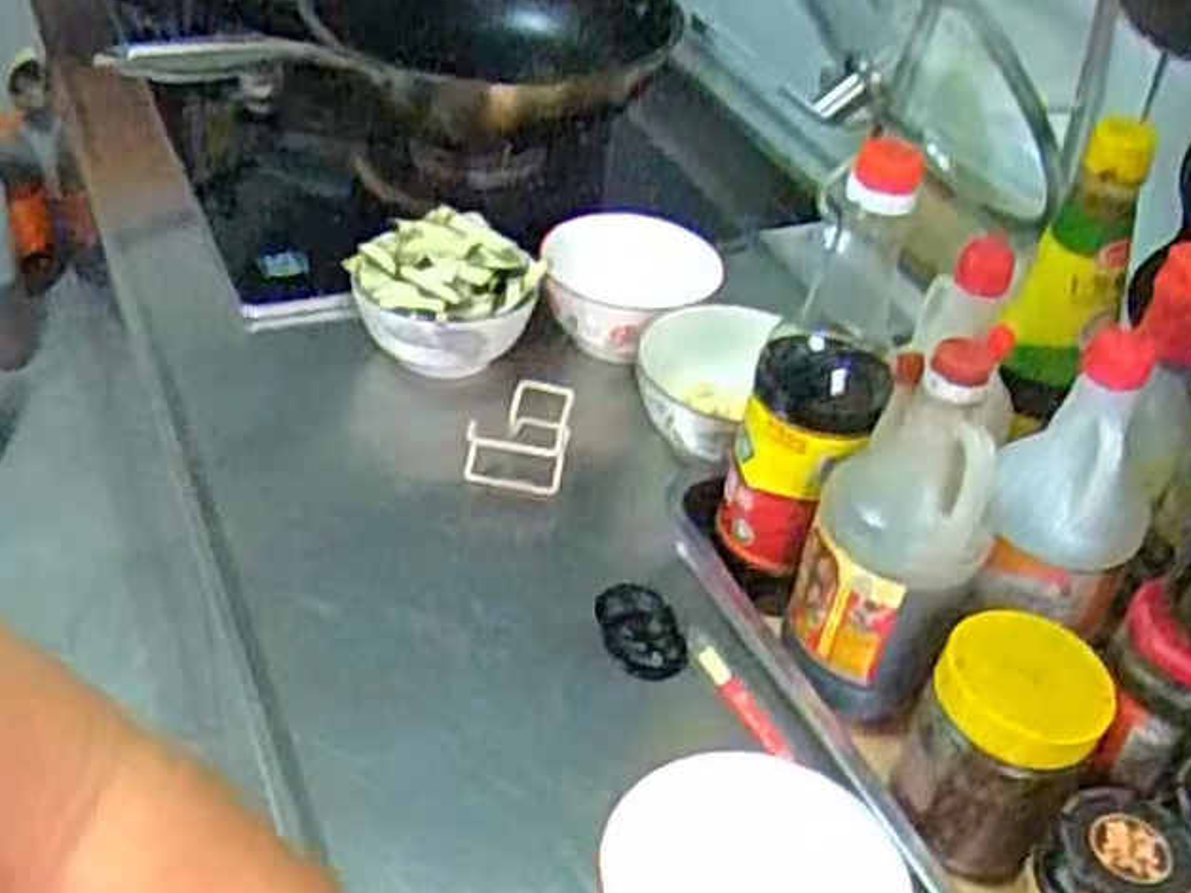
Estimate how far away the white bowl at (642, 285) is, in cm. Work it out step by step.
Endpoints: (544, 280), (724, 280)
Real span ≈ 13.5 cm
Span in pixels = 724 - 544 = 180 px
Focal length ≈ 1320 px
Depth = focal length × real span / span in pixels = 1320 × 13.5 / 180 = 99.0 cm
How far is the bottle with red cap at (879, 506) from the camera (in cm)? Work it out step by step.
Endpoints: (965, 335), (848, 723)
Real span ≈ 20.6 cm
Span in pixels = √((965 - 848)² + (723 - 335)²) = 405 px
Depth = focal length × real span / span in pixels = 1320 × 20.6 / 405 = 67.1 cm
